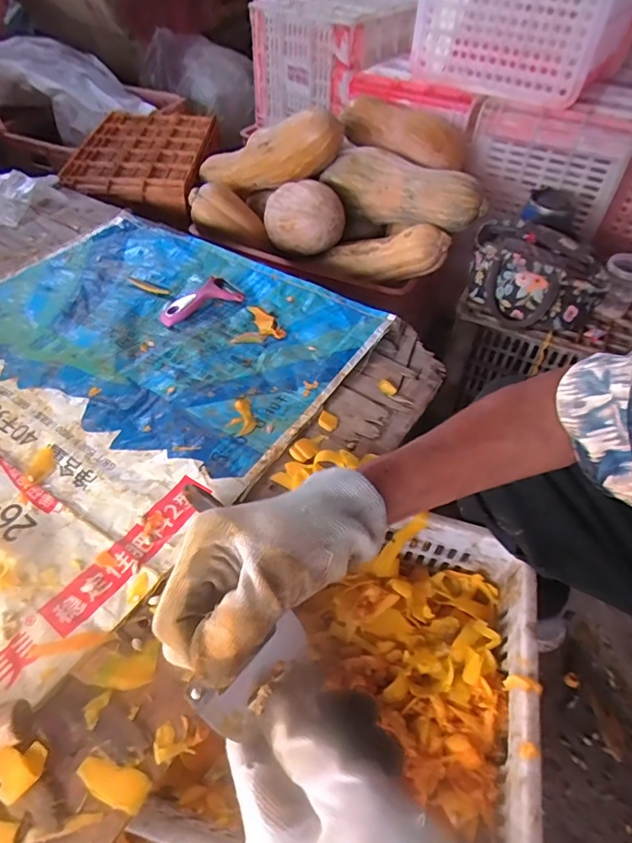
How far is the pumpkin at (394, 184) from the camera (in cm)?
91.5
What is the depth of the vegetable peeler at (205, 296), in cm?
72.4
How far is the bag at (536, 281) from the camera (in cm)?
84.2
